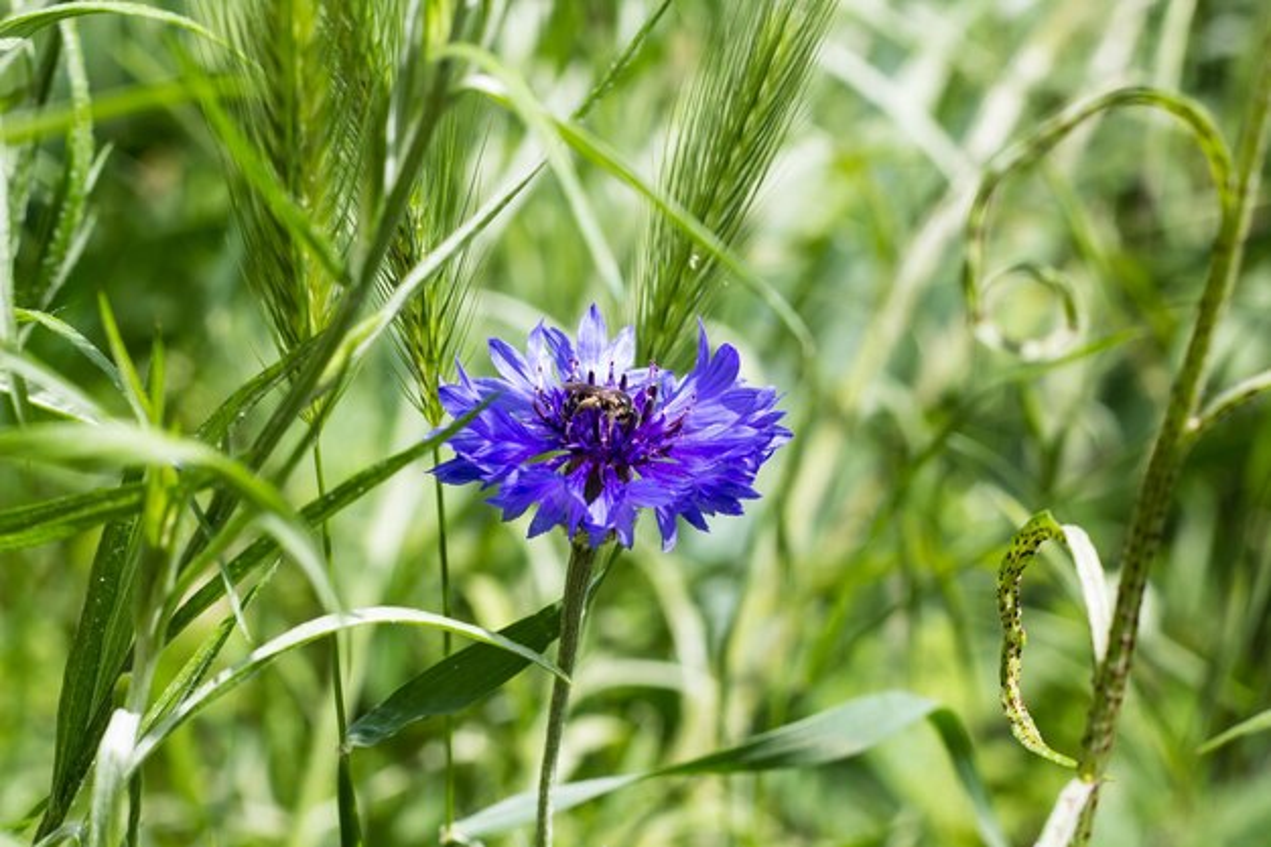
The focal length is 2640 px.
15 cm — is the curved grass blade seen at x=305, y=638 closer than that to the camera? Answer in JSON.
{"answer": false}
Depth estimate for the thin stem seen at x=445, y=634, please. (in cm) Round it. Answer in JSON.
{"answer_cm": 36}
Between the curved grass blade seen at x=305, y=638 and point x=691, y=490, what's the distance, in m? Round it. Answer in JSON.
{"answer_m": 0.05}
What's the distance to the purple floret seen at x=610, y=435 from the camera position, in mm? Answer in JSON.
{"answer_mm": 354}
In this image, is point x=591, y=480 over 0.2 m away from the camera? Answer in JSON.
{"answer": true}
